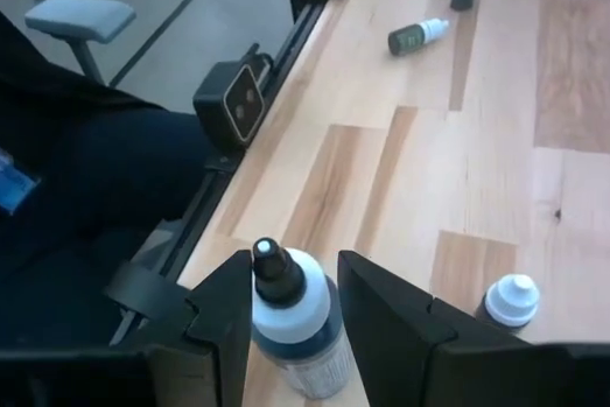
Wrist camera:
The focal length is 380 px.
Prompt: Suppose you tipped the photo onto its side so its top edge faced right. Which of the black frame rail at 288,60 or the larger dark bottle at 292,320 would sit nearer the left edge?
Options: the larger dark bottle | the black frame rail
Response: the larger dark bottle

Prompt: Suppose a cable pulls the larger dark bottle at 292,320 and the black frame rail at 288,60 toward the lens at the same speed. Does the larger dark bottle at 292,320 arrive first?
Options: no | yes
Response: yes

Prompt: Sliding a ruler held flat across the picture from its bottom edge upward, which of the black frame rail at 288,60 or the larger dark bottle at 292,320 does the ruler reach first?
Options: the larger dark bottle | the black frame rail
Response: the larger dark bottle

